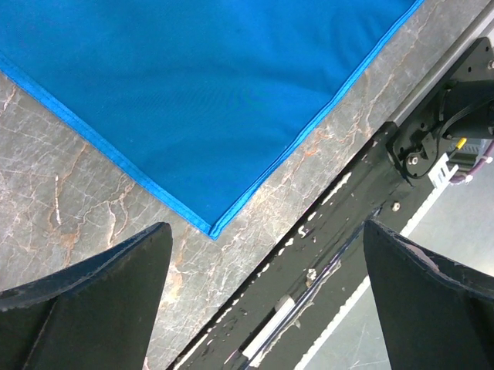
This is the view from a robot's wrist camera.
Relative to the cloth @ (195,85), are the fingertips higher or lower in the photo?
lower

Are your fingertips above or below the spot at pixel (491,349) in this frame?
above

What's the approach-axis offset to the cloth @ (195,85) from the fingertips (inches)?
5.4

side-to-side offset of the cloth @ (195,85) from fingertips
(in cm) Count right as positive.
-5.3

